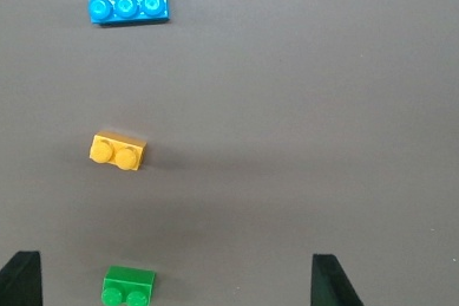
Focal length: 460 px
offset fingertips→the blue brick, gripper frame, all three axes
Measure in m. Left: 0.072 m / up: 0.127 m / forward: 0.397 m.
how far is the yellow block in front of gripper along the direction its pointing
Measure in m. 0.394 m.
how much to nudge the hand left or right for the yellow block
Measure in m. Left: 0.095 m.
